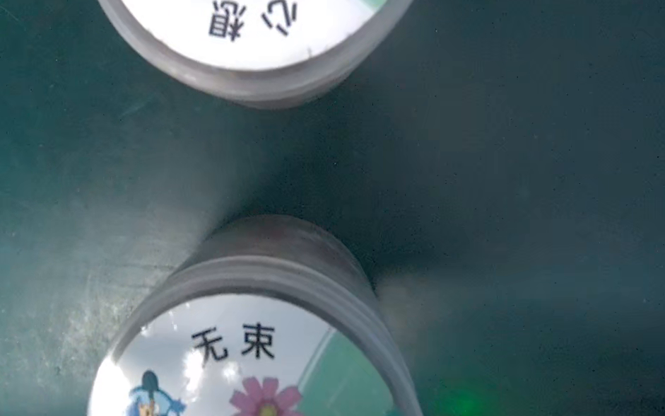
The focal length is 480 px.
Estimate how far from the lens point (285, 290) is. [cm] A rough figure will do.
~12 cm.
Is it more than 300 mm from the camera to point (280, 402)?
No.
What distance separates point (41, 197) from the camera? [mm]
~190 mm.
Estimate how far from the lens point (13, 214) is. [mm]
~190 mm.
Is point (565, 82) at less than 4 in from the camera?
No.
